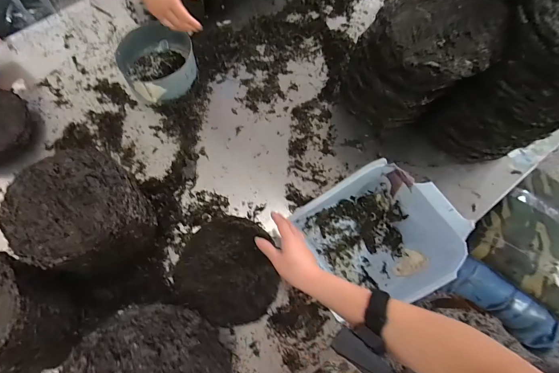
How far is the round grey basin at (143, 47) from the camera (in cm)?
78.7
